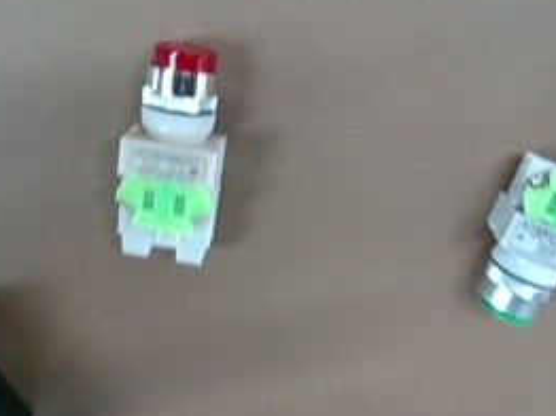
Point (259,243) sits 34.5 cm from the camera.
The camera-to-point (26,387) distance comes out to 37.3 cm.
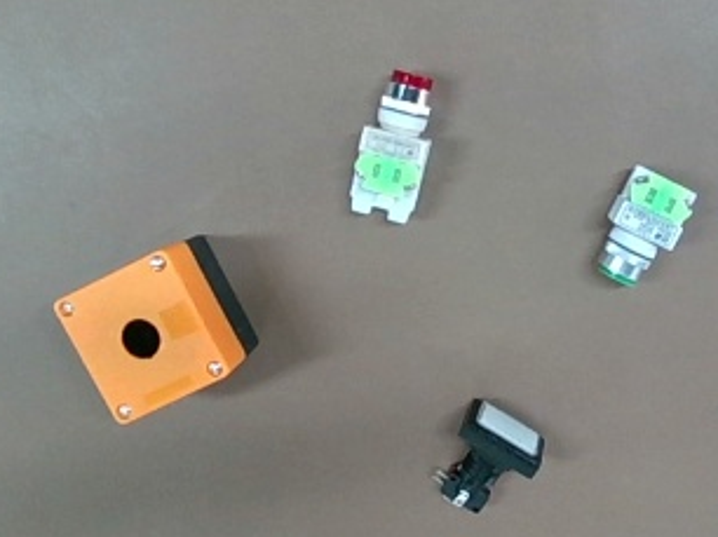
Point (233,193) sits 55.0 cm from the camera.
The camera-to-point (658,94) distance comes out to 50.0 cm.
